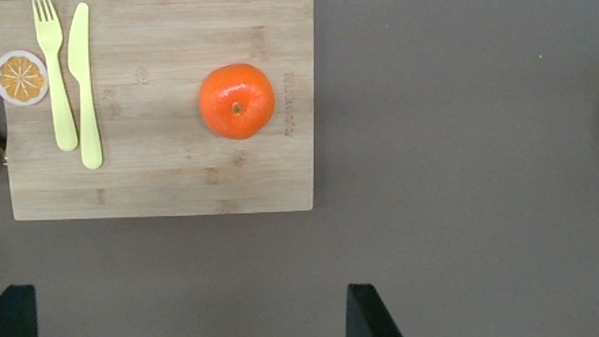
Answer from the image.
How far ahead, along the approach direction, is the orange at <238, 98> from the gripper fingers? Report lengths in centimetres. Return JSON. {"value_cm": 33.5}
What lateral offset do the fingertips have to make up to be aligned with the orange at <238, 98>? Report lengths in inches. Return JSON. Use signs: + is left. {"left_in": -0.8}
